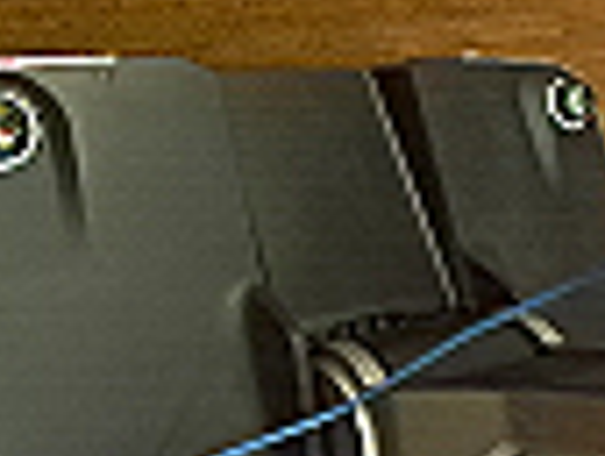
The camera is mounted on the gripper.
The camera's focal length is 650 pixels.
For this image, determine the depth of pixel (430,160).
60 cm
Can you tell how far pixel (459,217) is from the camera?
58 cm
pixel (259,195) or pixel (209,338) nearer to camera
pixel (209,338)
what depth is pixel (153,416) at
43 cm
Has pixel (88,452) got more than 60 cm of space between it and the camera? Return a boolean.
false
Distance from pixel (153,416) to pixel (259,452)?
8 cm
